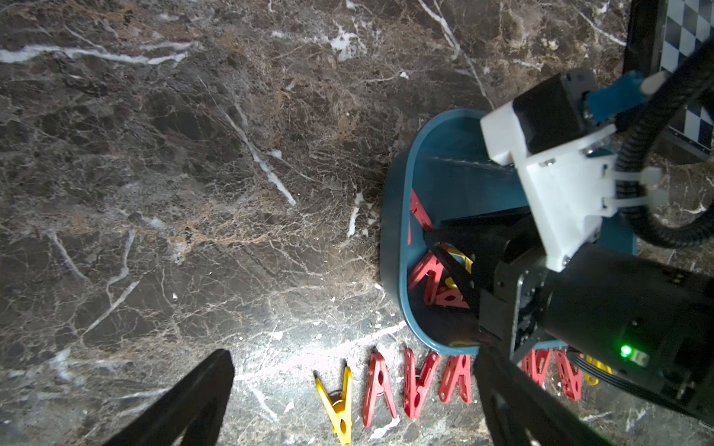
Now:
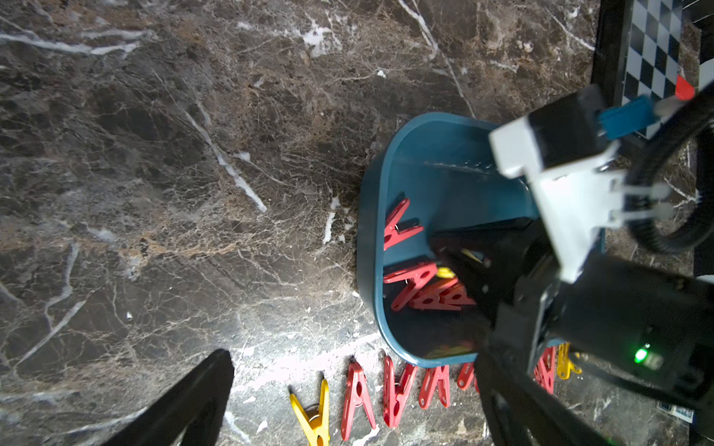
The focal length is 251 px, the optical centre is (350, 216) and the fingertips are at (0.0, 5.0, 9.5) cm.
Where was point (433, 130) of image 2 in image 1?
[455, 128]
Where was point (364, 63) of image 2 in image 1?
[388, 65]
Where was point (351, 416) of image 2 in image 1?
[372, 404]
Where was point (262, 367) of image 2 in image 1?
[290, 351]
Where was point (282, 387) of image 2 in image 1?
[307, 371]
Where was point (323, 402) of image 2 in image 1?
[346, 388]
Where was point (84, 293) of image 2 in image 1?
[138, 274]
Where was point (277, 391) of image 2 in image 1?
[303, 375]
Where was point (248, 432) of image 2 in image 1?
[277, 412]
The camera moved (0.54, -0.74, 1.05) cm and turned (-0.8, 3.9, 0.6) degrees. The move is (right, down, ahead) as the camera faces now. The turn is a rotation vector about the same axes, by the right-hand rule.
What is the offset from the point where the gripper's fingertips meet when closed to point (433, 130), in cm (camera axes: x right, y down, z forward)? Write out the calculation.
Match in image 1: (455, 128)
Lens distortion: small
With the camera's turn undone = (455, 128) rotated by (0.8, -3.9, -0.6) degrees = (435, 125)
Shift in y = 125 − 130 = -5 px, too small to triangulate
Estimated depth ≈ 18.8 cm
Right of the camera ≈ 6.2 cm
Down from the camera ≈ -6.0 cm
From the fingertips = (right, down, depth) − fingertips = (6.2, -6.0, 18.8) − (0.0, 5.0, 9.5) = (6.2, -11.0, 9.3) cm
Would closing now pinch that exact spot? no
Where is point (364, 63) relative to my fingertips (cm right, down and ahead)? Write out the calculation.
Match in image 1: (388, 65)
Lens distortion: small
With the camera's turn undone = (388, 65) rotated by (0.8, -3.9, -0.6) degrees = (369, 61)
Shift in x = 369 − 364 = 5 px, too small to triangulate
Estimated depth ≈ 22.6 cm
Right of the camera ≈ 1.3 cm
Down from the camera ≈ -12.9 cm
From the fingertips = (right, down, depth) − fingertips = (1.3, -12.9, 22.6) − (0.0, 5.0, 9.5) = (1.3, -17.9, 13.1) cm
Would closing now pinch that exact spot? no
